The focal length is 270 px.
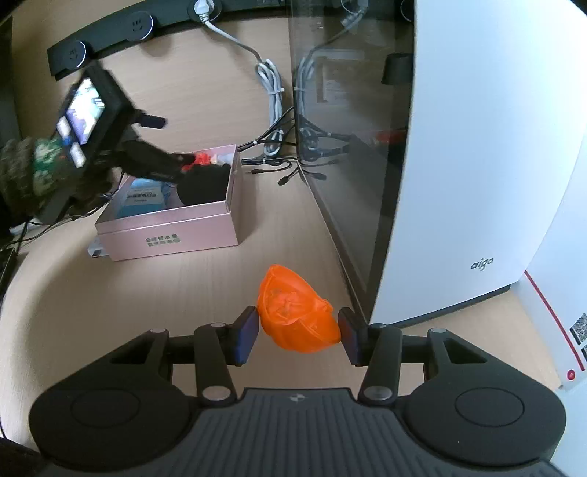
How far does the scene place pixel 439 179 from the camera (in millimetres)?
135

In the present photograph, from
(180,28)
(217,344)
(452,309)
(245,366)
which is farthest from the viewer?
(180,28)

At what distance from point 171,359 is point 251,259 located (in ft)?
0.80

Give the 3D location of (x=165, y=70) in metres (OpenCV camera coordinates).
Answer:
(-0.242, -0.323, 0.385)

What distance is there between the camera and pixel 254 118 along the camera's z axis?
484 mm

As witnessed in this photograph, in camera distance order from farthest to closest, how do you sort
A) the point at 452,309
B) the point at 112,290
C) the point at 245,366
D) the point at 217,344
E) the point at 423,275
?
the point at 112,290 > the point at 452,309 > the point at 245,366 > the point at 423,275 > the point at 217,344

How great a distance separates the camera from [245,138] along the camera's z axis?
50.7 cm

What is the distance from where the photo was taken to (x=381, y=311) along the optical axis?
20.7 centimetres

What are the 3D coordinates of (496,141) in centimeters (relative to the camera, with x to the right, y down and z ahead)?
(11.9, -6.3, 12.4)

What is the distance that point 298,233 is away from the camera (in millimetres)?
356

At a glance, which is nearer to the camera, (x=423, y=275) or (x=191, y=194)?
(x=423, y=275)

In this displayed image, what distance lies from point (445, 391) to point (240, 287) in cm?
25.9

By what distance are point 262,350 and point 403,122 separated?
210mm

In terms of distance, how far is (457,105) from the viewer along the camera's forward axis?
10.6 cm

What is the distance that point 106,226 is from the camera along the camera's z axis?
29.2cm

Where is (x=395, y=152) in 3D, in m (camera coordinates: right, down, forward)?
(0.051, -0.049, 0.131)

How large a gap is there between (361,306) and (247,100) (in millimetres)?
425

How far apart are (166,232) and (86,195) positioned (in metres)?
0.12

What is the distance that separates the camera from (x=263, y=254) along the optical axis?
1.080 ft

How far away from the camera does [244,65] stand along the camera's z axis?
41.3 cm

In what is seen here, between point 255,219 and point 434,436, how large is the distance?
36.5cm

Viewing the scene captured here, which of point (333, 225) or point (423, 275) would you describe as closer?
point (423, 275)

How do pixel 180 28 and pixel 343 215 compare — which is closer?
pixel 343 215
